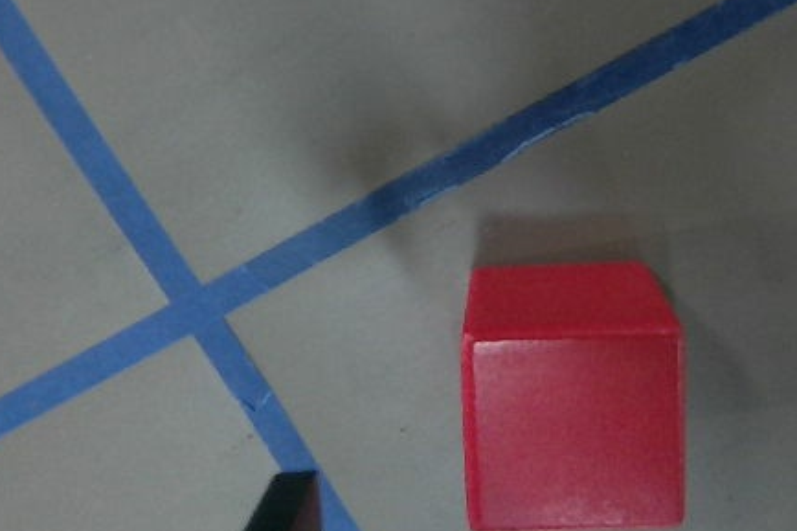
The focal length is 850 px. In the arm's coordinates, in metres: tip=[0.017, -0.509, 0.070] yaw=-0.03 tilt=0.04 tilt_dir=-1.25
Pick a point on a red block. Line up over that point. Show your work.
Red block: pixel (570, 346)
Spot straight below the gripper: (563, 421)
Error right in the picture ≈ 0.001 m
Error up in the picture ≈ 0.017 m
Picture right, in the arm's axes = (cos(yaw), sin(yaw)) = (cos(-0.03), sin(-0.03)) = (1.000, -0.030)
Picture up, in the arm's axes = (-sin(yaw), cos(yaw)) = (0.030, 1.000)
Move = error right × picture right + error up × picture up = 0.001 × (1.000, -0.030) + 0.017 × (0.030, 1.000) = (0.002, 0.017) m
Goal = tip + move = (0.017, -0.509) + (0.002, 0.017) = (0.019, -0.492) m
Distance to move = √(0.002² + 0.017²) = 0.017 m
Lined up before moving (within 0.02 m)? 0.017 < 0.02, so yes
